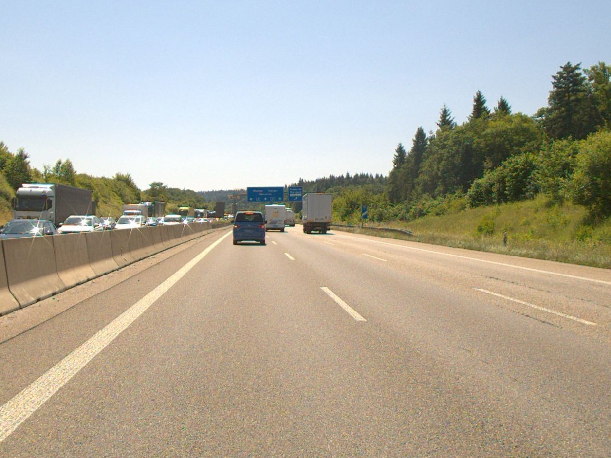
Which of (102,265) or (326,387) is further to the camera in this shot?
(102,265)

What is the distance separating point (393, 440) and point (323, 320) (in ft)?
20.7

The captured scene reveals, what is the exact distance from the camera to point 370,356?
8.88 meters

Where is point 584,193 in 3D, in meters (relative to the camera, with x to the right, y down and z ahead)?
(14.14, -1.71, 40.73)

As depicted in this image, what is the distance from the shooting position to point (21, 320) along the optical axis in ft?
37.8

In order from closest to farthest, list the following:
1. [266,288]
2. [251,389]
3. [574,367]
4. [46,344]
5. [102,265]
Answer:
[251,389] < [574,367] < [46,344] < [266,288] < [102,265]

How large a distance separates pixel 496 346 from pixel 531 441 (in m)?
4.14

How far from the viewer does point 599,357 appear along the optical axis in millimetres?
9087

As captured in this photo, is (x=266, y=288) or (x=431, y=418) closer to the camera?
(x=431, y=418)

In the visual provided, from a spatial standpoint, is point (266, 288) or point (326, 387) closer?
point (326, 387)

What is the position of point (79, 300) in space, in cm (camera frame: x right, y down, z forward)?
(-416, 125, 1426)

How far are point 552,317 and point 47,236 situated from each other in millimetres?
9877

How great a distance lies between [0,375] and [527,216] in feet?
149

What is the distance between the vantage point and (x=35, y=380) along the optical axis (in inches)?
287

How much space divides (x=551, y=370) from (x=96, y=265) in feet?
48.3

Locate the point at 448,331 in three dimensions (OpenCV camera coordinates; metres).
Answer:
(1.95, 1.34, 10.86)

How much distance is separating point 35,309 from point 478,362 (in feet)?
25.1

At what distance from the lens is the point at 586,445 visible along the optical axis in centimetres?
544

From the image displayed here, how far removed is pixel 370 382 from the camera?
7.46 m

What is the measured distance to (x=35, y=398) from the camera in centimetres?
651

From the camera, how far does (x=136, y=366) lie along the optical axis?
7951 mm

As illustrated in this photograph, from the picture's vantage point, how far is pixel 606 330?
11354 mm

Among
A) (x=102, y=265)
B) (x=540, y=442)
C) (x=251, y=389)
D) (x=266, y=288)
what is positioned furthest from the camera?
(x=102, y=265)
